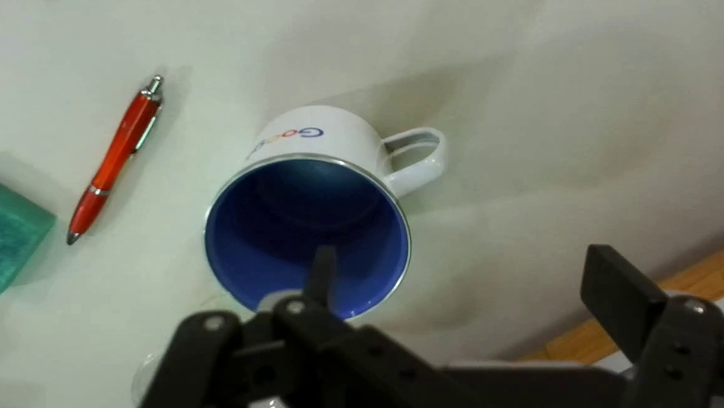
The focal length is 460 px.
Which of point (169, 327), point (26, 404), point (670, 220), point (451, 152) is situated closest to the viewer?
point (451, 152)

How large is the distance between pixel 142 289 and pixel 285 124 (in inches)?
7.03

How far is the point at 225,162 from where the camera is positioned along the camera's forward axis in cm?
28.4

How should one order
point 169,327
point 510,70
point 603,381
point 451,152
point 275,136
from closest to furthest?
point 603,381
point 275,136
point 510,70
point 451,152
point 169,327

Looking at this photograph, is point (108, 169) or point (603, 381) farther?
point (108, 169)

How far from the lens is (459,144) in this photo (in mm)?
279

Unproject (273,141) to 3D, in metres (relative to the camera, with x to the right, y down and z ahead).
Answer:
(-0.042, -0.030, 0.221)

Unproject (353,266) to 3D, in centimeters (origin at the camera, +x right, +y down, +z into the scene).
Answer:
(-0.5, 3.5, 25.2)

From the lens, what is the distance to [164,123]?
0.27 m

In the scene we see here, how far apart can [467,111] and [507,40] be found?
43 millimetres

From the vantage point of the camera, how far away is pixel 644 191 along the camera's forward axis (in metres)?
0.30

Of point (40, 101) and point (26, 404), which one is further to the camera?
point (26, 404)

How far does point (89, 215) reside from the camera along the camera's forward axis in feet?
0.94

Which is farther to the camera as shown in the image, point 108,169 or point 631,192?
point 631,192

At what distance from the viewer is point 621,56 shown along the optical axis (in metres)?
0.25

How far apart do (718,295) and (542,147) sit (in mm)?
154

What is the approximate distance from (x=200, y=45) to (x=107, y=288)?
19.2 cm

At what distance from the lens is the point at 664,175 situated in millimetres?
291

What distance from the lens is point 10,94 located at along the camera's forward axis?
0.26 metres

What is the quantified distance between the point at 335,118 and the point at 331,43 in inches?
1.61

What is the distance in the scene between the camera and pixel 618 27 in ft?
0.81

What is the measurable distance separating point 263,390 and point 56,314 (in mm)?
305

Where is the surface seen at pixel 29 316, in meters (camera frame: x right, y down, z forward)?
(-0.245, 0.083, 0.341)
